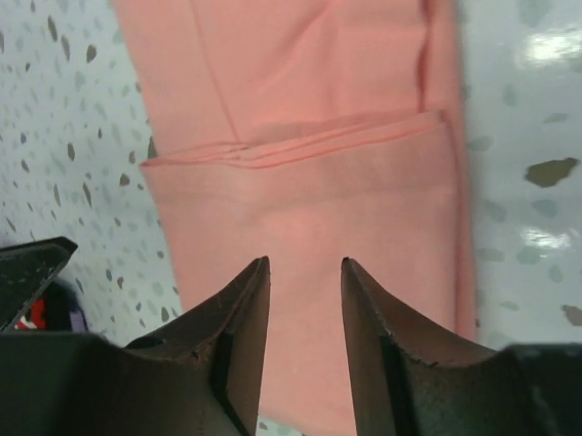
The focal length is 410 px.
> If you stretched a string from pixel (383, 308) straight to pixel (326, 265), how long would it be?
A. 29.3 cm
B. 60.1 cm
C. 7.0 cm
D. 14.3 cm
D. 14.3 cm
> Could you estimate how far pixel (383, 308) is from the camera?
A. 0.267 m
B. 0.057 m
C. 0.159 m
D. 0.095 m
D. 0.095 m
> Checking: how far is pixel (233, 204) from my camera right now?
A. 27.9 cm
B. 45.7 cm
A. 27.9 cm
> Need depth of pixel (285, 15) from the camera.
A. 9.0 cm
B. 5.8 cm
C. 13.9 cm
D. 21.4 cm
D. 21.4 cm
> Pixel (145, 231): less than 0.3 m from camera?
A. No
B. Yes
A. No
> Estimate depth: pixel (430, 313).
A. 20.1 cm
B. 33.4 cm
A. 20.1 cm
